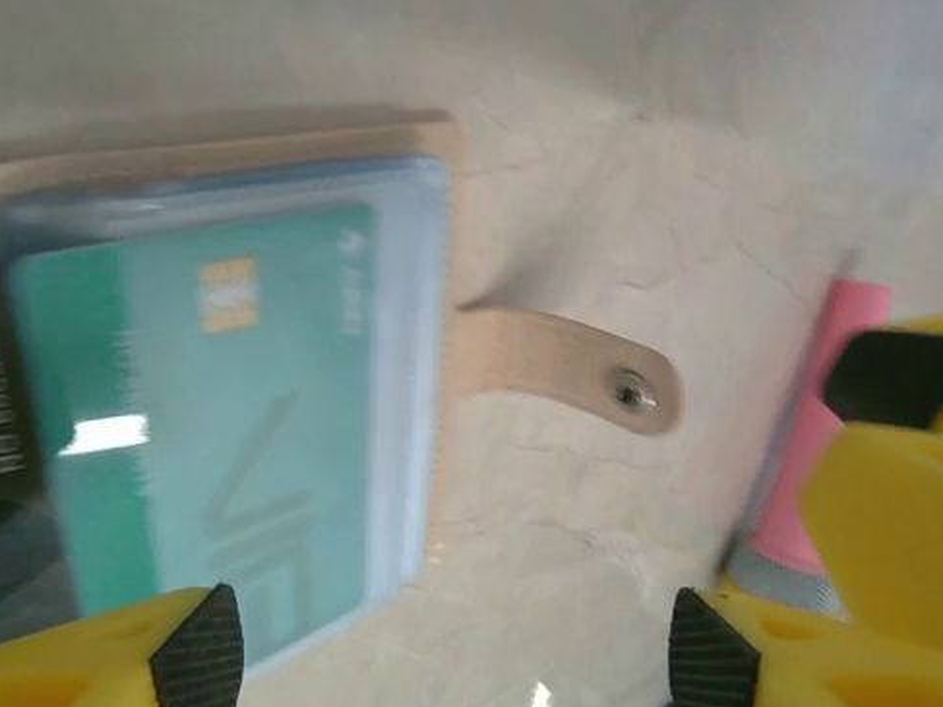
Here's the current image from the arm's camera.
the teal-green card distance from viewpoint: 11 centimeters
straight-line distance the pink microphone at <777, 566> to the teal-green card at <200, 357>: 32 centimeters
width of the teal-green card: 5 centimeters
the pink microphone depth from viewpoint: 35 centimeters
